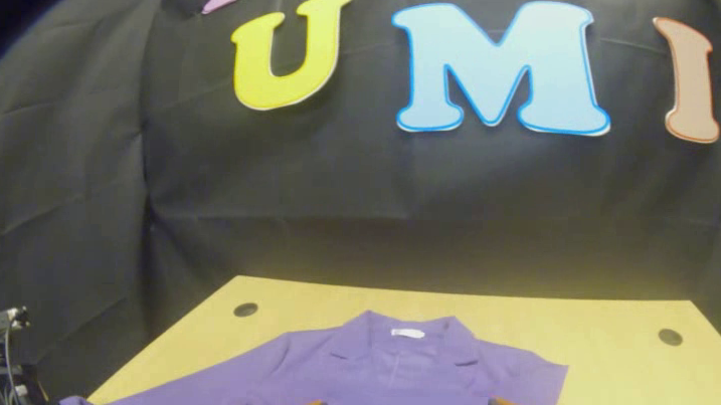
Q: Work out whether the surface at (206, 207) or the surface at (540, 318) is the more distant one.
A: The surface at (206, 207)
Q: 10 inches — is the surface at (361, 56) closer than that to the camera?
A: No
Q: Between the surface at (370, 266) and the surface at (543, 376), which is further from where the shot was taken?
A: The surface at (370, 266)
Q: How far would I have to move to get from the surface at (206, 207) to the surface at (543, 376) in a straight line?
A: 32.9 inches
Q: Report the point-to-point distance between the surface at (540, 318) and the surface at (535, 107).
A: 16.5 inches
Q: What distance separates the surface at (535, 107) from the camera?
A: 17.6 inches
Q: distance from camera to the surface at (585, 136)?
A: 16.9 inches
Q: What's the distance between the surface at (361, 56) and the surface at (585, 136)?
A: 16.5 inches
